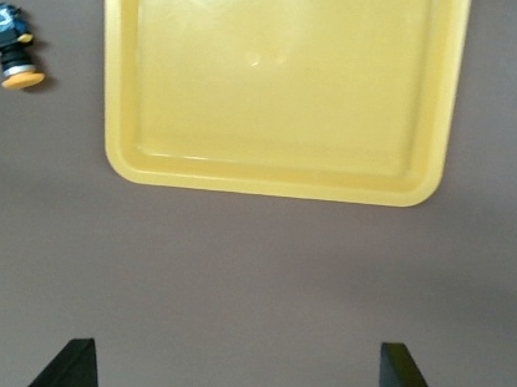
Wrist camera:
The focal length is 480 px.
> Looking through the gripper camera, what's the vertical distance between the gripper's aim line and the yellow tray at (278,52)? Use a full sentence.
The vertical component of the yellow tray's offset from the gripper axis, in the wrist image, is 14.6 centimeters up.
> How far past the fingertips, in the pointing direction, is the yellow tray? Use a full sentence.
Along where the gripper points, the separation between its tips and the yellow tray is 33.5 centimeters.
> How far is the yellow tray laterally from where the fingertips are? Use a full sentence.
The side-to-side move that centers the gripper on the yellow tray is 1.8 centimeters right.
